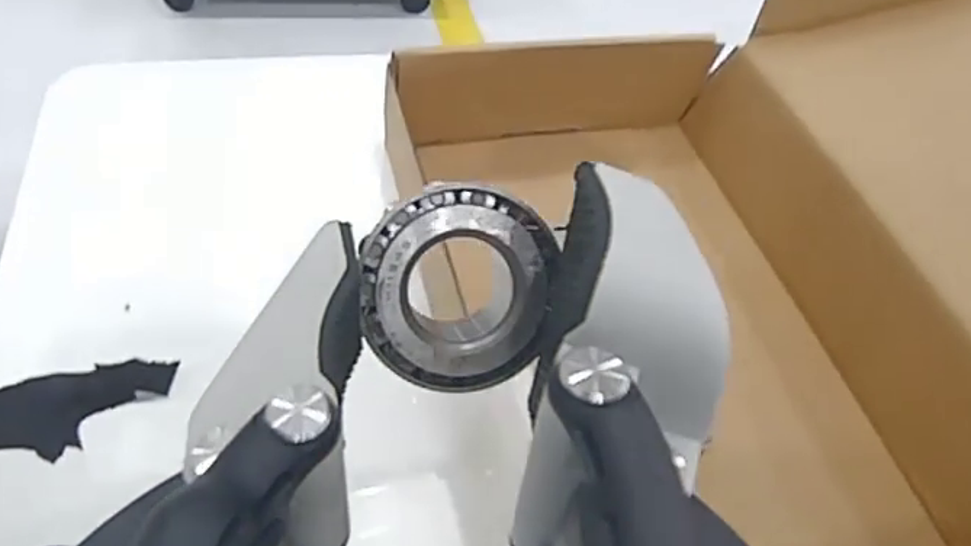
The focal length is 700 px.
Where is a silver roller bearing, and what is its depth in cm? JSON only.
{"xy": [475, 352], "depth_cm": 12.3}
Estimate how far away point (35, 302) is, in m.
0.34
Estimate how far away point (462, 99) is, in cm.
40.7
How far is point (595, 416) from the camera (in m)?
0.08
